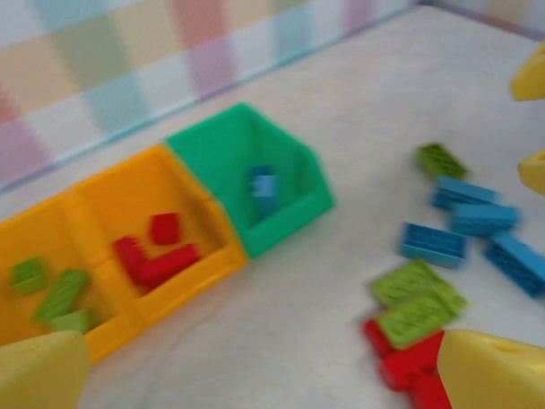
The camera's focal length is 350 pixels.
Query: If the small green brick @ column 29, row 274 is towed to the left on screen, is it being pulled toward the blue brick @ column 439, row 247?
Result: No.
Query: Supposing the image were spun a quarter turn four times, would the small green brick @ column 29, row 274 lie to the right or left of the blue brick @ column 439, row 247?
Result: Left.
